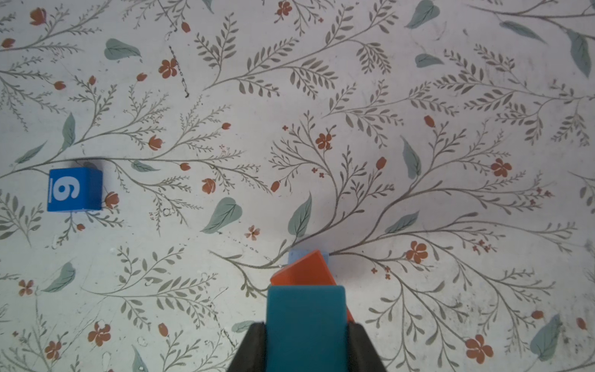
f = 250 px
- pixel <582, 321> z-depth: 6.7 inches
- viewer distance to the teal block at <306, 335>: 3.4 inches
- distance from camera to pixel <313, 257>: 5.1 inches
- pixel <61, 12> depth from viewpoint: 9.2 inches
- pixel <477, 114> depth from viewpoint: 7.8 inches
